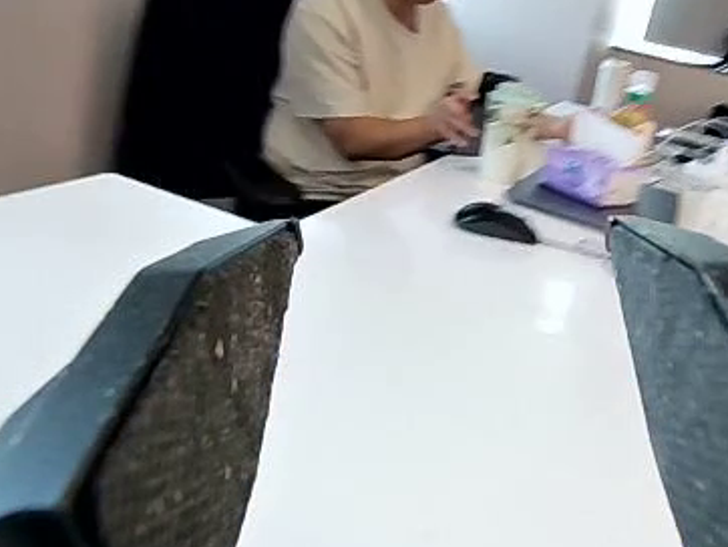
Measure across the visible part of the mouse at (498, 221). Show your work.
Real size ~ 9.6 cm
Endpoints: (456, 211), (534, 230)
Apparent size = sqrt((534 - 456)**2 + (230 - 211)**2) = 80 px
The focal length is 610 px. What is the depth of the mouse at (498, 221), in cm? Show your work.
Depth = focal length * real size / apparent size = 610 * 9.6 / 80 = 73.2 cm
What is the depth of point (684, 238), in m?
0.084
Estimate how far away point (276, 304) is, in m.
0.092
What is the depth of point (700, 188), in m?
1.172
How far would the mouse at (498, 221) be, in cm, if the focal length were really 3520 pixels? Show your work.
Depth = focal length * real size / apparent size = 3520 * 9.6 / 80 = 422.4 cm
